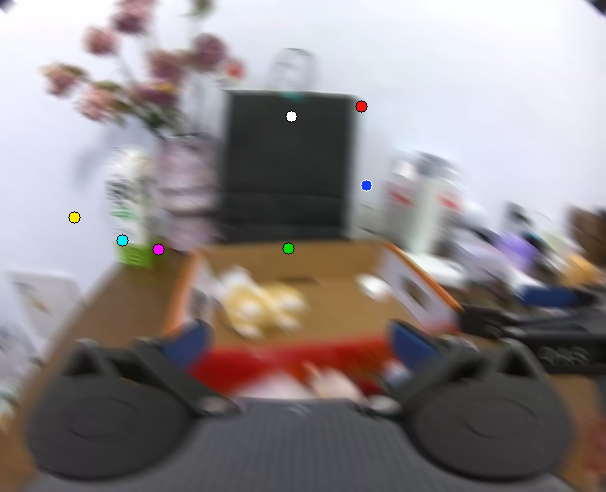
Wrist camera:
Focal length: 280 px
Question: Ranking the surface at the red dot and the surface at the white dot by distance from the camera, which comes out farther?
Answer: The surface at the red dot

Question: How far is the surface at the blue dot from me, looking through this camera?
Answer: 25.3 inches

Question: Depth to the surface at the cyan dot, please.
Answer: 18.8 inches

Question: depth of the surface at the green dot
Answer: 17.9 inches

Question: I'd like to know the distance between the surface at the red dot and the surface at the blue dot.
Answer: 7.4 inches

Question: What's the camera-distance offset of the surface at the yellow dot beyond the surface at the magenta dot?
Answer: 3.5 inches

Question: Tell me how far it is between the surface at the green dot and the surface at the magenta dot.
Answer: 11.2 inches

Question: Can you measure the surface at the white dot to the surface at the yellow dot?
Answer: 26.6 inches

